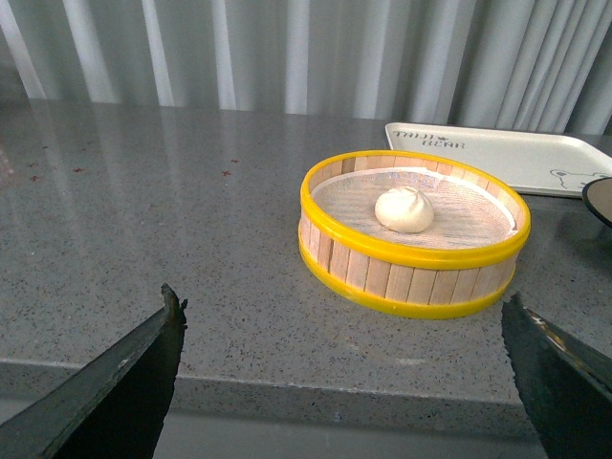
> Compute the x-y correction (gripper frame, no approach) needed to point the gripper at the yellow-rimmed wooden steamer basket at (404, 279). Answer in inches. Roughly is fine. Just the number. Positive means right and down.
(+3, +4)
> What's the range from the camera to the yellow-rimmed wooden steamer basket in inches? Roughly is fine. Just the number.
12
